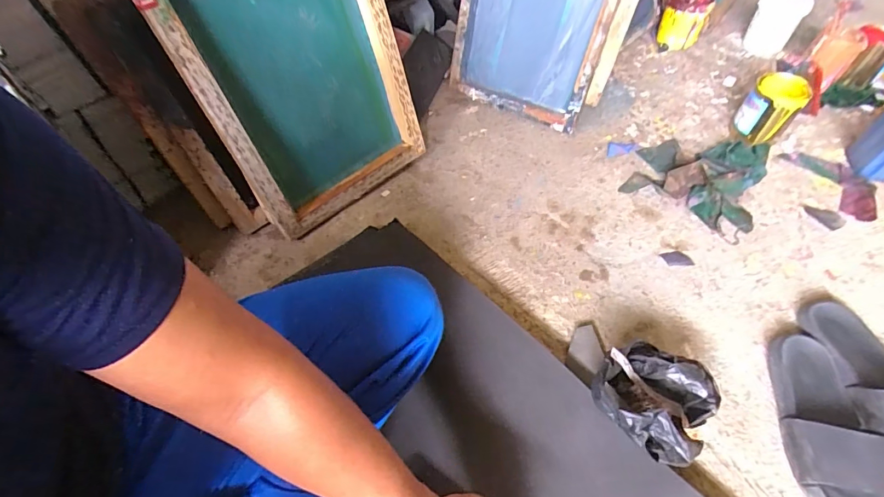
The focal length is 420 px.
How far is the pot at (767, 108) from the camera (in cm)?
97.4
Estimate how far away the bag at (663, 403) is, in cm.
60.4
